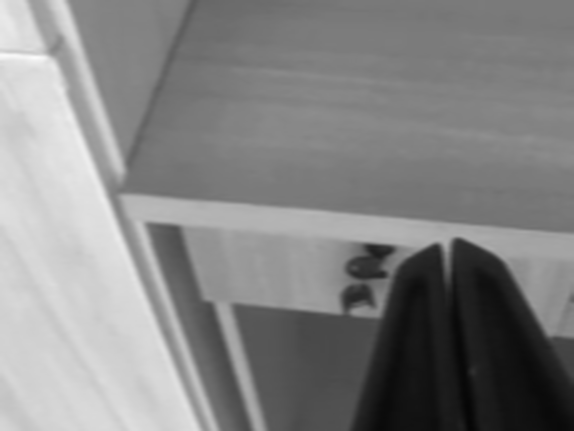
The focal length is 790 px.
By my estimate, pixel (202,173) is five hundred twenty-three millimetres from the camera.
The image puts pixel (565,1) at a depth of six hundred sixteen millimetres.
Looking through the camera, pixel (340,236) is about five hundred seven millimetres away.
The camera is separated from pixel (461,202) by four hundred ninety-two millimetres.
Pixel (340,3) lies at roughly six hundred twenty-five millimetres from the camera.
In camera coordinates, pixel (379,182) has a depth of five hundred seven millimetres.
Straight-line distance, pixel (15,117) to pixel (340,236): two hundred one millimetres.
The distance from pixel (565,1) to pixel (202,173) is three hundred thirteen millimetres.
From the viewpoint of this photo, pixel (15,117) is four hundred eighty-six millimetres away.
